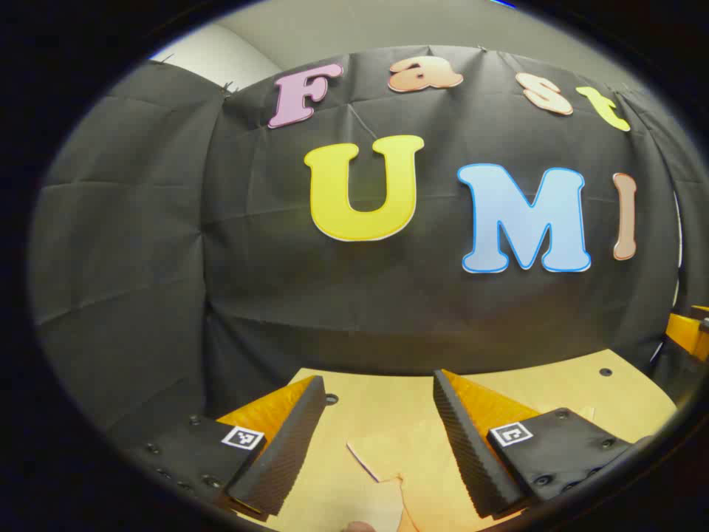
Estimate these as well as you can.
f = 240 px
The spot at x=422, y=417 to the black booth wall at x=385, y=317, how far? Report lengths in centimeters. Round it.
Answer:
34 cm.
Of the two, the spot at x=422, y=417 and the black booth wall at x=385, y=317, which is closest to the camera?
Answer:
The spot at x=422, y=417.
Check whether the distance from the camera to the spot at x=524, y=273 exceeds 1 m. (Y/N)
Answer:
N.
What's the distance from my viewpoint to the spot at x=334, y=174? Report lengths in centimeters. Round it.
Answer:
72 cm.
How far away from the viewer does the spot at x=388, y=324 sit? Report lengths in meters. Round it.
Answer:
0.67 m.
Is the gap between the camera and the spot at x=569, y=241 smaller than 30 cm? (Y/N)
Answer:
N.
